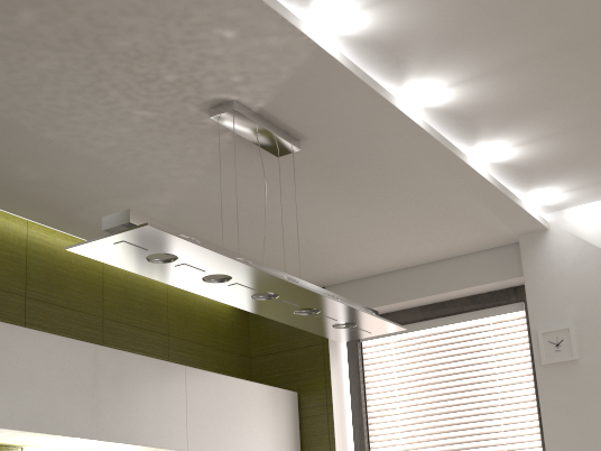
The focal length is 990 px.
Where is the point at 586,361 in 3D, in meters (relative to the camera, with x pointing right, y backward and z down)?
(1.41, -4.87, 0.67)

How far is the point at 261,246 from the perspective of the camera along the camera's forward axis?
16.9ft

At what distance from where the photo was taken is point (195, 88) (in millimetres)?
3522

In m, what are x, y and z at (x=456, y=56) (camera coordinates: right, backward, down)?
(0.56, -3.60, -0.60)

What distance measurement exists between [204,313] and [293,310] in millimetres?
2066

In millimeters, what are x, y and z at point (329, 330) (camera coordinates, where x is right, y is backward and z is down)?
(119, -4123, 437)

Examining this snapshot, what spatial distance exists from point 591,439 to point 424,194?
1.44 meters

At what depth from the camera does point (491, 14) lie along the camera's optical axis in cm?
335

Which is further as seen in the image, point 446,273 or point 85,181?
point 446,273

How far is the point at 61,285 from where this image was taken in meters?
4.82

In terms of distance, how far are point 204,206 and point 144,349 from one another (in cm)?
106

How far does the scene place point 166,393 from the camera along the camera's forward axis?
4.79m

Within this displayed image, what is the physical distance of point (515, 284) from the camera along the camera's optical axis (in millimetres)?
5421

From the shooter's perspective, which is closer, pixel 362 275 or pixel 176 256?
pixel 176 256

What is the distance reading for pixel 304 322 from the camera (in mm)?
3981

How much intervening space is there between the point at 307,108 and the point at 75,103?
842 millimetres

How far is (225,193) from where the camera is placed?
4454 millimetres

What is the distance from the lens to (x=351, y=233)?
5.06 metres

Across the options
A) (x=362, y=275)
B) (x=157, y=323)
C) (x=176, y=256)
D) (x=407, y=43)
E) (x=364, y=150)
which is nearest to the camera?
(x=176, y=256)

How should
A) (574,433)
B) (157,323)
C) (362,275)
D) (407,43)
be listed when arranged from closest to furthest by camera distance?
1. (407,43)
2. (574,433)
3. (157,323)
4. (362,275)

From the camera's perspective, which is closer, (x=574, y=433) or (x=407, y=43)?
(x=407, y=43)

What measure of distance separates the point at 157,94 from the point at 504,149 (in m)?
1.64

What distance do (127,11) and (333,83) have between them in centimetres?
83
